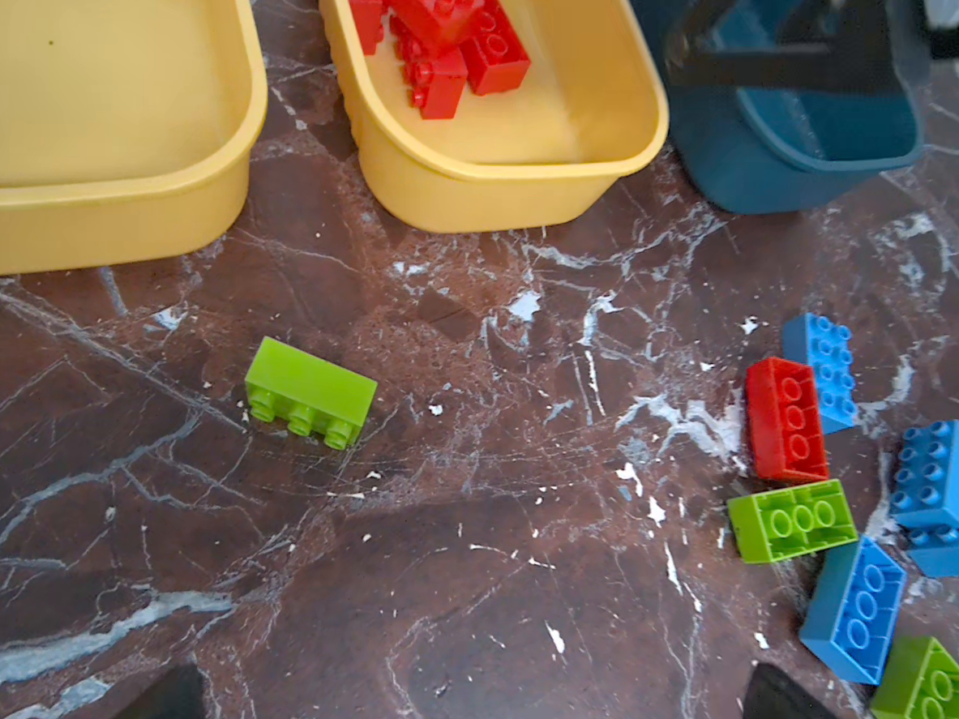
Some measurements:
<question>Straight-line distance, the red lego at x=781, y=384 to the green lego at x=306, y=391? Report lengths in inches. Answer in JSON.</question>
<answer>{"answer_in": 10.4}</answer>
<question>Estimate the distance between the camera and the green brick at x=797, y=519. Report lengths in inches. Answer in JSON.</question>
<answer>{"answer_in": 11.6}</answer>
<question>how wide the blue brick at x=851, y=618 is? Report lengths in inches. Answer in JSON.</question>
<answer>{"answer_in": 1.7}</answer>
